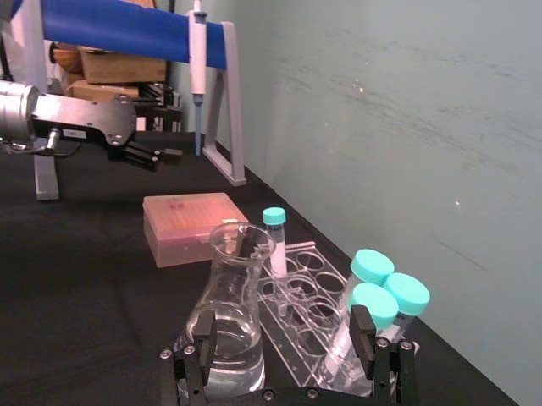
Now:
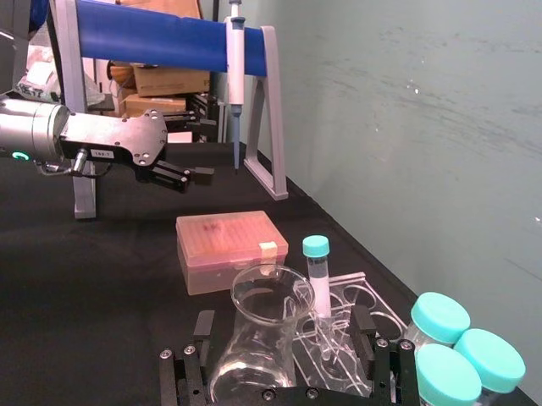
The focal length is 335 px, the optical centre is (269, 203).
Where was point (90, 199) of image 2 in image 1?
[52, 180]
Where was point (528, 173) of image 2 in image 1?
[450, 164]
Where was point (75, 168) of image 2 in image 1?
[49, 146]
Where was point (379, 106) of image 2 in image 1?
[329, 102]
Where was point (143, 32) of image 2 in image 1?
[108, 19]
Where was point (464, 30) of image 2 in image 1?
[401, 37]
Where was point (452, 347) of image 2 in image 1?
[380, 285]
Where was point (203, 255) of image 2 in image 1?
[171, 230]
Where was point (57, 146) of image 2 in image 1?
[29, 125]
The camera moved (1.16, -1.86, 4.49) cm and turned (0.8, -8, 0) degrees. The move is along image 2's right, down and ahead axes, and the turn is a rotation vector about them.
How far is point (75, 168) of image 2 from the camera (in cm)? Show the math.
Same point in image 1: (49, 146)
Lens distortion: small
With the camera's turn undone = (49, 146) rotated by (-0.8, 8, 0) degrees = (111, 155)
Shift in x = 111 - 75 = 36 px
Pixels from centre = 111 - 269 = -158 px
Depth = (focal length * move right - pixels from centre * move ahead) / shift = (335 * 1.16 - (-158) * 4.49) / 36 = (388.6 - (-709.42)) / 36 = 1098.02 / 36 = 30.5 cm
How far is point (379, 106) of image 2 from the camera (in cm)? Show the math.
Same point in image 1: (329, 102)
Lens distortion: small
With the camera's turn undone = (329, 102) rotated by (-0.8, 8, 0) degrees = (378, 104)
Shift in y = 104 - 106 = -2 px, too small to triangulate
Estimated depth ~ 80.4 cm
